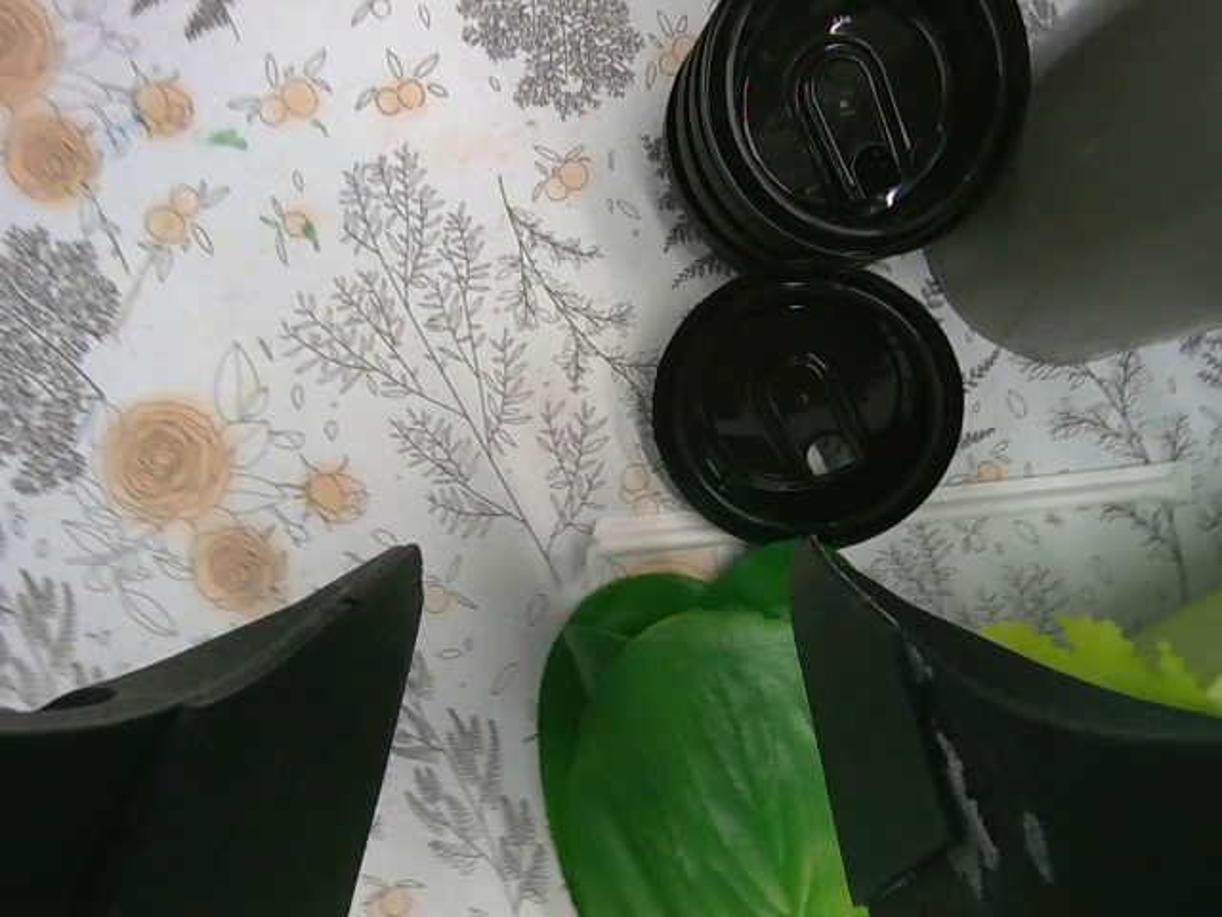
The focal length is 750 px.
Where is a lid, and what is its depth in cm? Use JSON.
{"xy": [808, 392], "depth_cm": 23.8}
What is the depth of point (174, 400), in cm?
24.2
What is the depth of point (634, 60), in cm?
25.8
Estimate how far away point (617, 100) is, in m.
0.257
